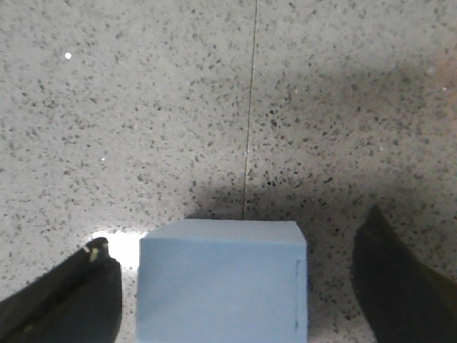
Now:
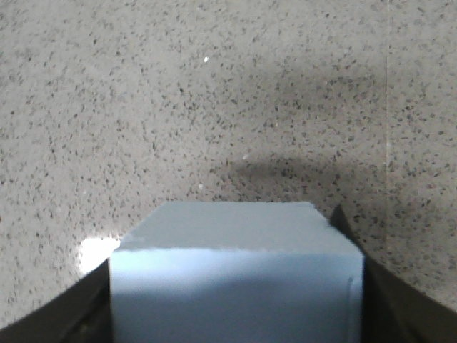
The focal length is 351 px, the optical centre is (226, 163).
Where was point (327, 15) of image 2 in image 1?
[193, 11]
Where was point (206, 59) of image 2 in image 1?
[68, 56]
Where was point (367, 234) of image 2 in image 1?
hidden
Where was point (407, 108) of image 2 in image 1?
[271, 112]
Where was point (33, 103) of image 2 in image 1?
out of view
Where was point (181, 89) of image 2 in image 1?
[42, 87]
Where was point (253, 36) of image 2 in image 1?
[117, 32]
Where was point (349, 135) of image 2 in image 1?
[209, 139]
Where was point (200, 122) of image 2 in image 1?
[58, 121]
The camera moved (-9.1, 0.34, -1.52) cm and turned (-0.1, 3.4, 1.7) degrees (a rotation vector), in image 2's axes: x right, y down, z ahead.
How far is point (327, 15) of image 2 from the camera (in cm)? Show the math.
Match in image 1: (193, 11)
Lens distortion: small
With the camera's turn undone = (193, 11) rotated by (0.1, -3.4, -1.7) degrees = (167, 10)
Disparity in x = 167 - 327 = -160 px
Pixels from centre = 167 - 226 = -59 px
Depth = (focal length * move right - pixels from centre * move ahead) / disparity = (351 * (-9.1) - (-59) * (-1.52)) / (-160) = (-3194.1 - 89.68) / (-160) = -3283.78 / (-160) = 20.5 cm
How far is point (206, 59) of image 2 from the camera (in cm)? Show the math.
Match in image 1: (68, 56)
Lens distortion: small
With the camera's turn undone = (68, 56) rotated by (0.1, -3.4, -1.7) degrees = (39, 57)
Disparity in x = 39 - 206 = -167 px
Pixels from centre = 39 - 226 = -187 px
Depth = (focal length * move right - pixels from centre * move ahead) / disparity = (351 * (-9.1) - (-187) * (-1.52)) / (-167) = (-3194.1 - 284.24) / (-167) = -3478.34 / (-167) = 20.8 cm
